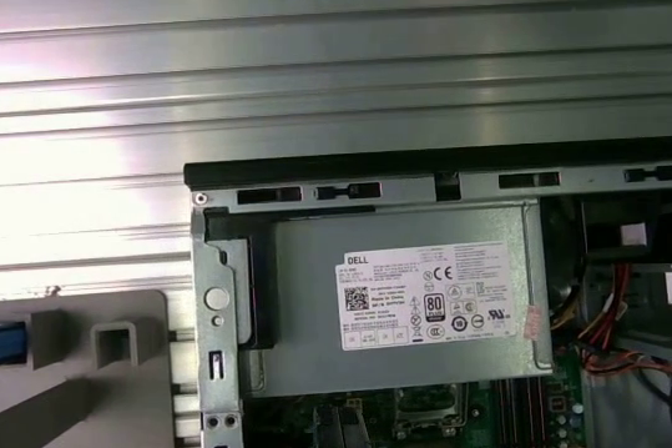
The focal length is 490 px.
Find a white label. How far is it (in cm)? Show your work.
Pixel: (430, 295)
Edge pixels: (339, 302), (511, 287)
Span in pixels = √((511 - 339)² + (302 - 287)²) = 173 px
Physical span ≈ 7.7 cm
Depth = focal length × physical span / span in pixels = 490 × 7.7 / 173 = 21.8 cm
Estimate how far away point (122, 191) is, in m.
0.376
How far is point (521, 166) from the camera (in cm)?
21.1
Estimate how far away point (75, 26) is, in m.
0.381
